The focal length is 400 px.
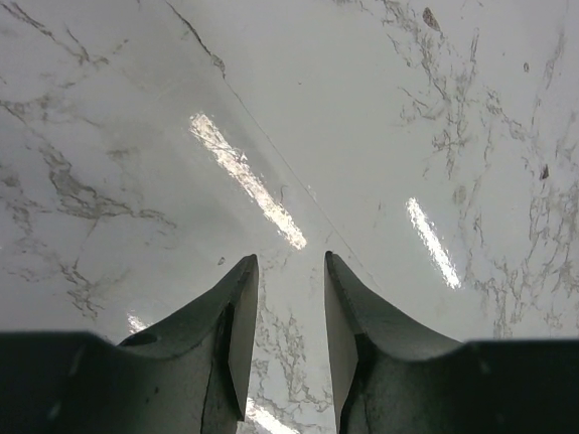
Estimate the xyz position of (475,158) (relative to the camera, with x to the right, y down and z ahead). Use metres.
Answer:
(0.119, -0.037, 0.250)

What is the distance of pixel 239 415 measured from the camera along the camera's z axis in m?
0.10

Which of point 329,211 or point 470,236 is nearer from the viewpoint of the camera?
point 329,211

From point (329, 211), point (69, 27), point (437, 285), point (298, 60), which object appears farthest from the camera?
point (437, 285)

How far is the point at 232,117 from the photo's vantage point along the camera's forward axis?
16.5 cm

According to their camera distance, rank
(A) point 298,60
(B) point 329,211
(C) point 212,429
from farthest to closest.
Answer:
(B) point 329,211, (A) point 298,60, (C) point 212,429

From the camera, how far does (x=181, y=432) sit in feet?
0.20

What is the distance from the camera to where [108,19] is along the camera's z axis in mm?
135

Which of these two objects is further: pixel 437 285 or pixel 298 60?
pixel 437 285

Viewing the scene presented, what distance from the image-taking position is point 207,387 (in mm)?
67

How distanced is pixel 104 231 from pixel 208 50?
0.08 metres

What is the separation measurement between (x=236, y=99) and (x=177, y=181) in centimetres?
4.2

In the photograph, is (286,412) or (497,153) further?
(497,153)

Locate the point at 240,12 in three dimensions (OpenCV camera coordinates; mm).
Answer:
(-20, -82, 157)

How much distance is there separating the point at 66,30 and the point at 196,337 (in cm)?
11.6

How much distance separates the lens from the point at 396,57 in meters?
0.20

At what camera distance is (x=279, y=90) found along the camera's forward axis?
172 millimetres

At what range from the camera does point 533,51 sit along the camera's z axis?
0.26 m

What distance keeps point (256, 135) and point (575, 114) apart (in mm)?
269

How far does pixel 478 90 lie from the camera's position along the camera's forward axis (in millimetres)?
237

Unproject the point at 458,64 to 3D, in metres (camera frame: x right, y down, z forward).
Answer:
(0.097, -0.087, 0.224)

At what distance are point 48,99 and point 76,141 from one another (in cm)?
1.6
